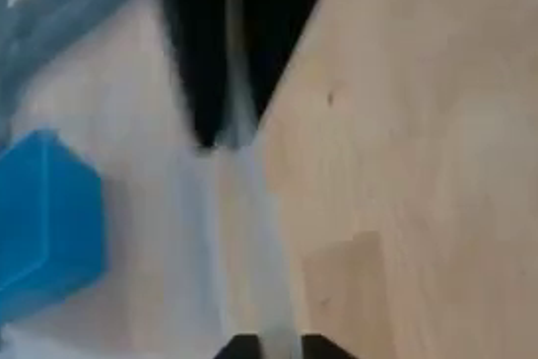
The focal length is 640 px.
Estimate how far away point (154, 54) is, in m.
0.496
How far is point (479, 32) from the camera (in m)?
0.324
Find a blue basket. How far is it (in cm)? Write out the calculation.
Position in the image: (18, 221)
Edges: (7, 151), (21, 316)
Apparent size = √((21 − 7)² + (316 − 151)²) = 166 px
Actual size ≈ 13.1 cm
Depth = focal length × actual size / apparent size = 640 × 13.1 / 166 = 50.5 cm
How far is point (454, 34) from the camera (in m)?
0.333
